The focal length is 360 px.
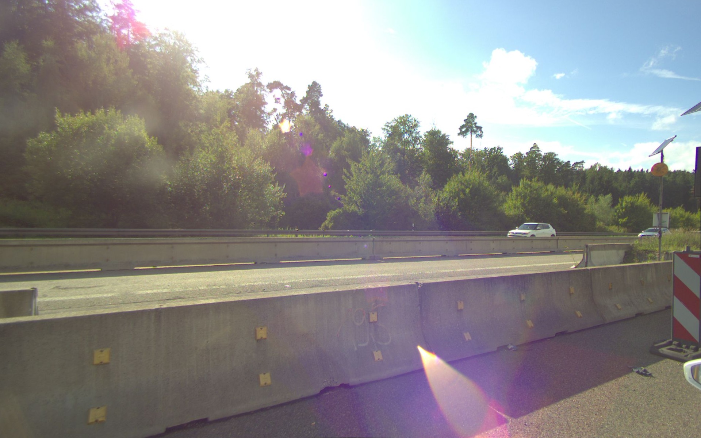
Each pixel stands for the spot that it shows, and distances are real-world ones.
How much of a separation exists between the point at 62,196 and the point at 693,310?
24.0 metres

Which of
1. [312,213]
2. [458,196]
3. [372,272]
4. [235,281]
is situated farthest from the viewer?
[312,213]

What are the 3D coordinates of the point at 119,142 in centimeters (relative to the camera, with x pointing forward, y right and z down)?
(2114, -1371, -449)

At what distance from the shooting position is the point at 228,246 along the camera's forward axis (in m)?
10.8

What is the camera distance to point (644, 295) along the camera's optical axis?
4.54 m

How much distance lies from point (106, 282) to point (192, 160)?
18870 mm

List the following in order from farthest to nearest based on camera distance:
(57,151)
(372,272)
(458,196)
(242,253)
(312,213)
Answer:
1. (312,213)
2. (458,196)
3. (57,151)
4. (242,253)
5. (372,272)

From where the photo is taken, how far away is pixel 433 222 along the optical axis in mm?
34700

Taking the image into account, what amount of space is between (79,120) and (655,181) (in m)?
25.2

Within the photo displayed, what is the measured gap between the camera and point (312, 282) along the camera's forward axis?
7539mm

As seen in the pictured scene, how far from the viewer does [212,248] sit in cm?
1060

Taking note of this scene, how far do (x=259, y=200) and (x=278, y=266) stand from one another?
621 inches

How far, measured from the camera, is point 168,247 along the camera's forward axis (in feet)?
32.8

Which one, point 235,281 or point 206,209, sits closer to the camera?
point 235,281

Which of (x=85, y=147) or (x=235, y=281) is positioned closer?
(x=235, y=281)

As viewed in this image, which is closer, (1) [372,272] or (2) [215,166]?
(1) [372,272]

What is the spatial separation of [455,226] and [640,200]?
41248 millimetres

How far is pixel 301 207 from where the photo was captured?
40.3 metres

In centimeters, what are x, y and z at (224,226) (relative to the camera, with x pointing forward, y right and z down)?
(2574, -923, 30)

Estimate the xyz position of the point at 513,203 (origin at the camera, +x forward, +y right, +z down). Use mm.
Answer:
(46283, 20648, -2270)

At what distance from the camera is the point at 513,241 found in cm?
1781

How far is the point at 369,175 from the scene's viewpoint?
30.2m

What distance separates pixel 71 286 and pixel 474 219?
3605 centimetres
